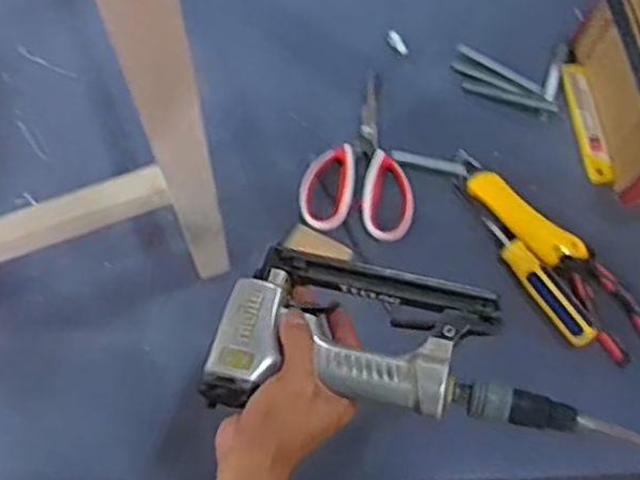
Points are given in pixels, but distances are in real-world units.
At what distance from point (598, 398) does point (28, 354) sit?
55.8 centimetres

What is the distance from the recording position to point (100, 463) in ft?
2.293

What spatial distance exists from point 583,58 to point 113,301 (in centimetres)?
56.2

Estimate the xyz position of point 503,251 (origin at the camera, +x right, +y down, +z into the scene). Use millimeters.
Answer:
(183, 12, 752)

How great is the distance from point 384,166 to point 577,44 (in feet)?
0.868

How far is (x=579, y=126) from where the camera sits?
0.807 meters

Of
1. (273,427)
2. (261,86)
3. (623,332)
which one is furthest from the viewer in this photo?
(261,86)

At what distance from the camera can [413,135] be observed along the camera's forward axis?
0.789m

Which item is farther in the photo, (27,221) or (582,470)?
(582,470)

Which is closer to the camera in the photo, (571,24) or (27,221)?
(27,221)

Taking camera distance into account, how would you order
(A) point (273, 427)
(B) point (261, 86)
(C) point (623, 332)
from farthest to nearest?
(B) point (261, 86) > (C) point (623, 332) > (A) point (273, 427)

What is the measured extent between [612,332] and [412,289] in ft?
0.893

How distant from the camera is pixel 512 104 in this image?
2.645 ft

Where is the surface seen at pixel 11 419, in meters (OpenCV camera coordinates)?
(-0.293, 0.170, 0.708)

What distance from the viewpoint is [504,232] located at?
2.474ft

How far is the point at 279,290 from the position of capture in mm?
565

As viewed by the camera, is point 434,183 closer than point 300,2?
Yes

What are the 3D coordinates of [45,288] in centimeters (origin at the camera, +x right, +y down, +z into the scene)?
(-26.4, 4.7, 71.9)

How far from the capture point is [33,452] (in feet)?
2.319

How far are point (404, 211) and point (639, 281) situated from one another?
0.258m

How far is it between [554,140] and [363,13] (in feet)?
0.841

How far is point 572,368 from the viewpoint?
0.744 meters

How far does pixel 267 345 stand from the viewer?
53.7 centimetres
